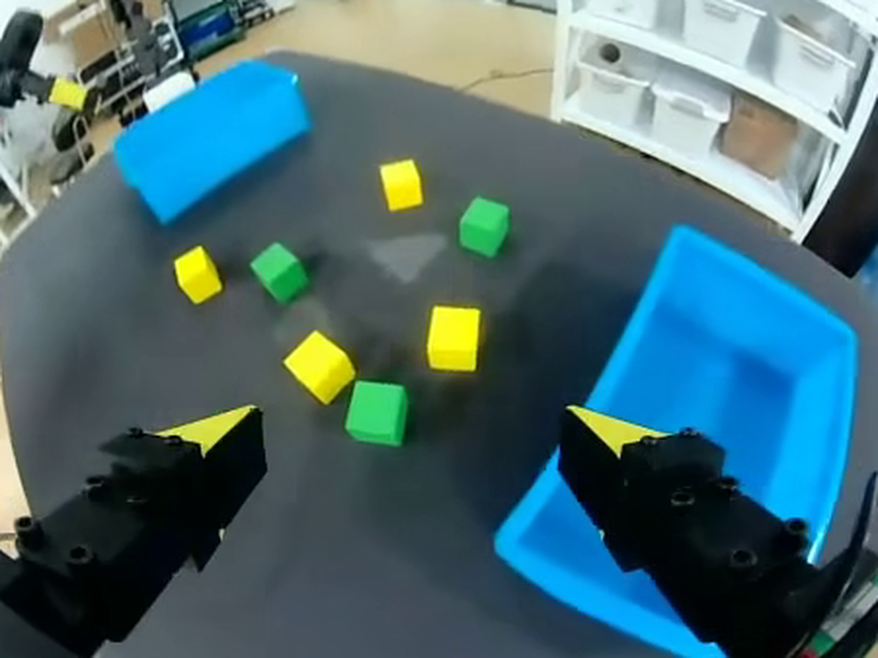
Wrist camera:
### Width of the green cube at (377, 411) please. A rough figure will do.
34 millimetres.

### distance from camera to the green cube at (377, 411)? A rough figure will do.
225 millimetres.

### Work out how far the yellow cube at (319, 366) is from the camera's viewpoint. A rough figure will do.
248 millimetres.

